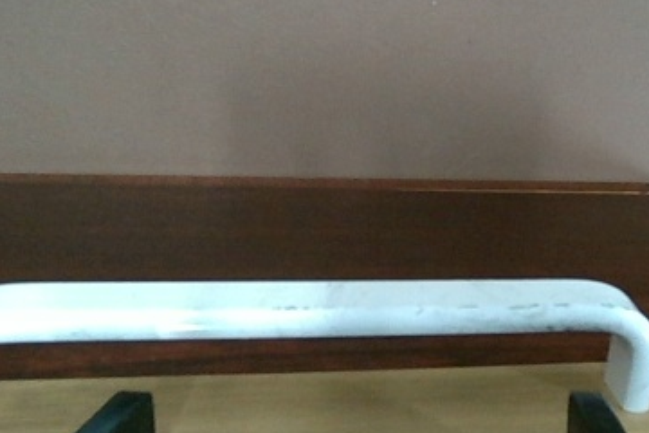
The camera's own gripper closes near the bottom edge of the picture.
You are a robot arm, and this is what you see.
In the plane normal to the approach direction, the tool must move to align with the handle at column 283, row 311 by 15 mm to the left and 33 mm up.
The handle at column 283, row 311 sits 147 mm from the camera.
